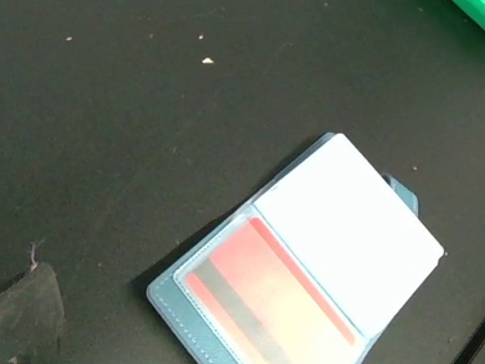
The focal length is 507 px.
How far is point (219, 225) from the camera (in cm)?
25.8
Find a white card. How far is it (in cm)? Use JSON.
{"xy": [347, 225], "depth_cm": 28.4}
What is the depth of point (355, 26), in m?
0.394
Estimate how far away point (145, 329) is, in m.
0.226
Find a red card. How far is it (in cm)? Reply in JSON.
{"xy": [264, 309], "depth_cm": 24.5}
